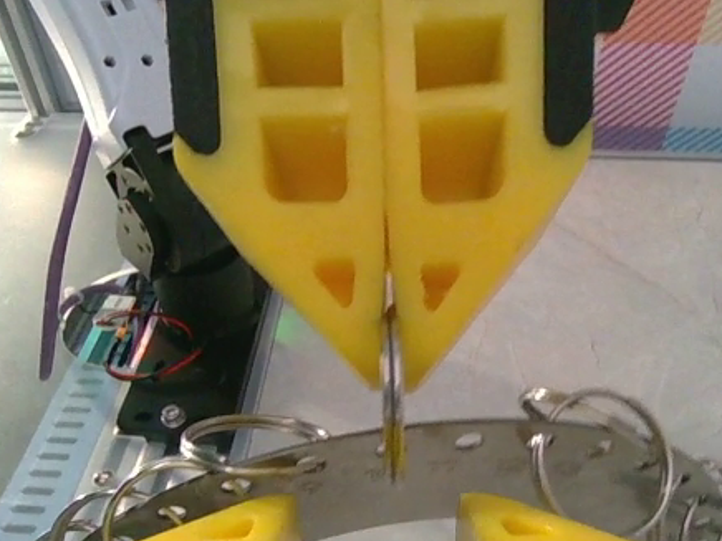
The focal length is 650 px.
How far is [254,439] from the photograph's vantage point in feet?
1.237

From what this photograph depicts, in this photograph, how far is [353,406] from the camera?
393 millimetres

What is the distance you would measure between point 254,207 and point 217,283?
321 mm

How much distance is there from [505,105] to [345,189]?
0.074 ft

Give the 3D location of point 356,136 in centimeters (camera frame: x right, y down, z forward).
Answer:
(0.0, -1.6, 7.7)

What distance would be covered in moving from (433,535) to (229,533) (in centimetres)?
27.5

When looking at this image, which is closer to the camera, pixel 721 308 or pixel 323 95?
pixel 323 95

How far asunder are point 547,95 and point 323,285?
0.114ft

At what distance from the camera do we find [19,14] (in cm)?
61.5

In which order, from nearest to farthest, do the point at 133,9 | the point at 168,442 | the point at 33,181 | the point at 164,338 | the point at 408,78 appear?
the point at 408,78 → the point at 133,9 → the point at 168,442 → the point at 164,338 → the point at 33,181

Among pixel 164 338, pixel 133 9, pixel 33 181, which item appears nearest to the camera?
pixel 133 9

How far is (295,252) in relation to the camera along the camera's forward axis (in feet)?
0.259

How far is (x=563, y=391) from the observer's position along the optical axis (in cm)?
39.8

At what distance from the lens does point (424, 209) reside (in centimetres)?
7.8

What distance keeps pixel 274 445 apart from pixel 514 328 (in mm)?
178

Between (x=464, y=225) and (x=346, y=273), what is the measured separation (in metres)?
0.015

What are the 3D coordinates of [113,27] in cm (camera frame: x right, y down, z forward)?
(-12.4, -12.2, 32.9)

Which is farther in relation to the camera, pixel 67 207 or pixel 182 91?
pixel 67 207

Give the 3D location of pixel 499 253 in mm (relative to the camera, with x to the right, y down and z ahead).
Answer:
(17, -2, 78)

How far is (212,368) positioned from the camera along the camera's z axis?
0.406 metres

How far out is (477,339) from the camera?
0.431 metres

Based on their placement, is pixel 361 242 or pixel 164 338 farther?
pixel 164 338

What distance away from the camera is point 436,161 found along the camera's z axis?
0.266 feet
